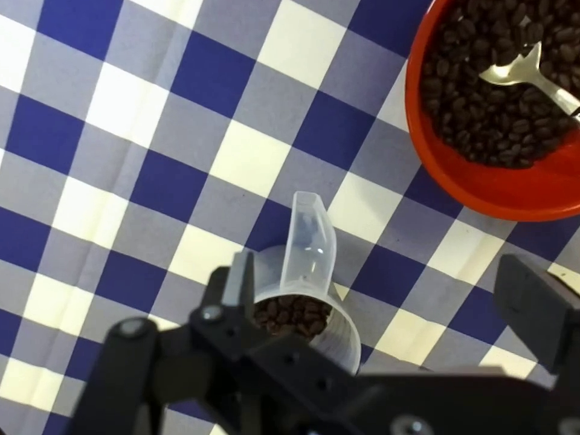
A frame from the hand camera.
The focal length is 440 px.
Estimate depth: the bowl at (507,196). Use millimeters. Close to 274 millimeters.
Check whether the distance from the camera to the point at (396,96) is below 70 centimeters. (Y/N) Y
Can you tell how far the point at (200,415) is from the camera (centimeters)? About 37.8 centimeters.
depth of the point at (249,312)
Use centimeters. Roughly 12.4 centimeters from the viewpoint.
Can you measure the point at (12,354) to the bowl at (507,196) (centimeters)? It's about 38.2 centimeters.
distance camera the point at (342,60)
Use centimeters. Somewhere near 28.0 centimeters.
